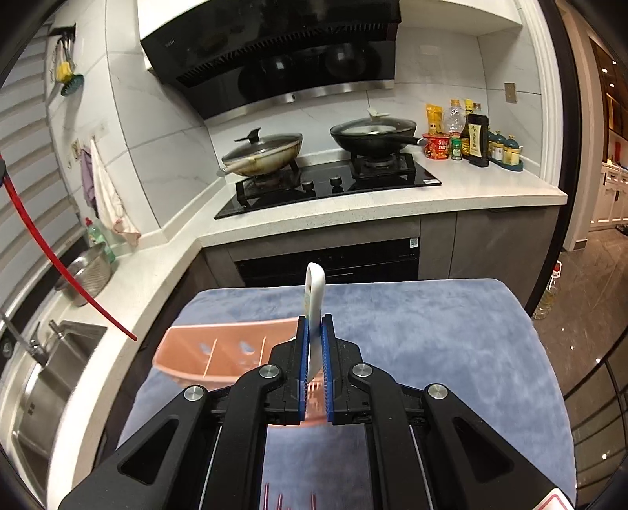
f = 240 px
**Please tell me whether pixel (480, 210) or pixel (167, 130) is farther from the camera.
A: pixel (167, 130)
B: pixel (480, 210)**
A

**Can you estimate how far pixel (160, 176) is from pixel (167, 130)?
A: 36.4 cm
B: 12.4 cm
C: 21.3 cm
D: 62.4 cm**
C

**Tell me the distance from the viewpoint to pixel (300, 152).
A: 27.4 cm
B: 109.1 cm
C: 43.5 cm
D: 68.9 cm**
B

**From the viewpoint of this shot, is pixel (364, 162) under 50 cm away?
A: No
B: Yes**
A

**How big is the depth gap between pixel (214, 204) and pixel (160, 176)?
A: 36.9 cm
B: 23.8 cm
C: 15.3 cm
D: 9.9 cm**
B

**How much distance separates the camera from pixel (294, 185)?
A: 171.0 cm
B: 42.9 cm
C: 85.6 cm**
C

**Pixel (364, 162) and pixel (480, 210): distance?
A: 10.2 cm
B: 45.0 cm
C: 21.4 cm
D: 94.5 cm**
B

